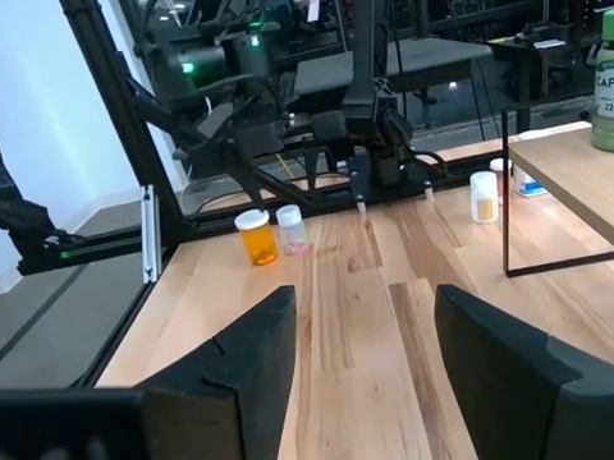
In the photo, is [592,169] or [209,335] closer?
[592,169]

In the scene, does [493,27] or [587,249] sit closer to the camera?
[587,249]

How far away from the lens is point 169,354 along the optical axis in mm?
458

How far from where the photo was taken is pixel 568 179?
284 mm

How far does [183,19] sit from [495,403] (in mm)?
415

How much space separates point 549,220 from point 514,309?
0.183 meters

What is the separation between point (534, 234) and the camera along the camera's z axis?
19.23 inches

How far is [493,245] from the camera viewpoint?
0.493m

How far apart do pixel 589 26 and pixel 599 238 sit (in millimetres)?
2253

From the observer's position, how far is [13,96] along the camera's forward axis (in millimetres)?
2745

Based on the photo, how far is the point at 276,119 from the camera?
44.4 centimetres

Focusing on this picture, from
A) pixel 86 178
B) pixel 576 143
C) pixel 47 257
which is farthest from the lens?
pixel 86 178

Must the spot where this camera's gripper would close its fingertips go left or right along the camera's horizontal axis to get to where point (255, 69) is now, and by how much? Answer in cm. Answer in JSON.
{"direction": "left", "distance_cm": 6.9}

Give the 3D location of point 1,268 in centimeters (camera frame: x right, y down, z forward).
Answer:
(-183.8, 23.6, 260.3)

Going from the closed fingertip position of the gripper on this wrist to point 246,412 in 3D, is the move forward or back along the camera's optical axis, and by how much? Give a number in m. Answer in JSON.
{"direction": "back", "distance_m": 0.044}

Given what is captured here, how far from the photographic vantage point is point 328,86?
0.993 meters

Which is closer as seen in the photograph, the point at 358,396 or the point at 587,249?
the point at 358,396

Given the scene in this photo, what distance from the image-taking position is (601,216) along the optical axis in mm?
236

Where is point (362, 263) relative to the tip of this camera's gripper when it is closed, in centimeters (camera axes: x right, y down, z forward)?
(5.4, 2.4, 42.1)

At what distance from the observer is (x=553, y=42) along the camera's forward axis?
2.271m

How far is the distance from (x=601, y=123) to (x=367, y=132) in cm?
32.6

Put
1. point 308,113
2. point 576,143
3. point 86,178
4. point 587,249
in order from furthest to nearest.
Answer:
point 86,178, point 308,113, point 587,249, point 576,143

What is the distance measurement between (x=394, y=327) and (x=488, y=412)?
13.54 inches

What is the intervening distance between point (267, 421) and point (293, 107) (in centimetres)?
107.5

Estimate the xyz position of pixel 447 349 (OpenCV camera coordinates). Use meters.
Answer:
(0.033, 0.028, 0.094)

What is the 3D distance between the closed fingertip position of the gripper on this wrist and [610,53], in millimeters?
301

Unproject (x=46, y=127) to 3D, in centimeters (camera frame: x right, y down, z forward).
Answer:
(-178.7, -70.9, 295.8)
